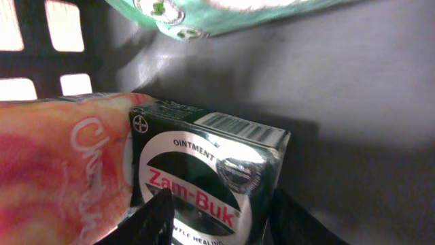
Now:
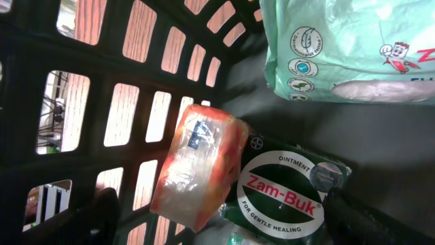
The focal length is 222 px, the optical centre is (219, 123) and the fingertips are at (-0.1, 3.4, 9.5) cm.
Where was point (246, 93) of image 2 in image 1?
[147, 45]
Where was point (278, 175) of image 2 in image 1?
[180, 168]
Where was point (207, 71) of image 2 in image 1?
[47, 26]
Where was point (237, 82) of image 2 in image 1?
[130, 31]
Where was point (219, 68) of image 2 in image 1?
[80, 17]
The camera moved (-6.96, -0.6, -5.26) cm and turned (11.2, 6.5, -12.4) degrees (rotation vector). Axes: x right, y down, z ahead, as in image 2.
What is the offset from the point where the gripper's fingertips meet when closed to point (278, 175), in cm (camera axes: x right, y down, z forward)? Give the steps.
Same point in image 1: (180, 168)
Lens distortion: small
Without the rotation = (180, 168) rotated by (-11.2, -6.5, 12.4) degrees = (136, 204)
Parallax in x = 136 - 278 = -142 px
Pixels from centre = 136 - 219 = -83 px
Depth = (focal length * move right - pixels from centre * move ahead) / parallax = (222 * (-6.96) - (-83) * (-5.26)) / (-142) = (-1545.12 - 436.58) / (-142) = -1981.7 / (-142) = 14.0 cm
Right of the camera = (x - centre x) * depth / focal length = (278 - 219) * 14.0 / 222 = 3.7 cm
Down from the camera = (y - centre y) * depth / focal length = (175 - 123) * 14.0 / 222 = 3.3 cm
Offset = (right, down, depth) - fingertips = (3.7, 3.3, 14.0) - (-0.1, 3.4, 9.5) = (3.8, -0.1, 4.5) cm
Between the fingers? no
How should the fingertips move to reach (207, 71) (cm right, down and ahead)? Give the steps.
Same point in image 1: (47, 26)
Lens distortion: small
Without the rotation = (47, 26) rotated by (-11.2, -6.5, 12.4) degrees = (41, 31)
Parallax in x = 41 - 207 = -166 px
Pixels from centre = 41 - 219 = -178 px
Depth = (focal length * move right - pixels from centre * move ahead) / parallax = (222 * (-6.96) - (-178) * (-5.26)) / (-166) = (-1545.12 - 936.28) / (-166) = -2481.4 / (-166) = 14.9 cm
Right of the camera = (x - centre x) * depth / focal length = (207 - 219) * 14.9 / 222 = -0.8 cm
Down from the camera = (y - centre y) * depth / focal length = (71 - 123) * 14.9 / 222 = -3.5 cm
Offset = (right, down, depth) - fingertips = (-0.8, -3.5, 14.9) - (-0.1, 3.4, 9.5) = (-0.7, -6.9, 5.4) cm
Between the fingers? no
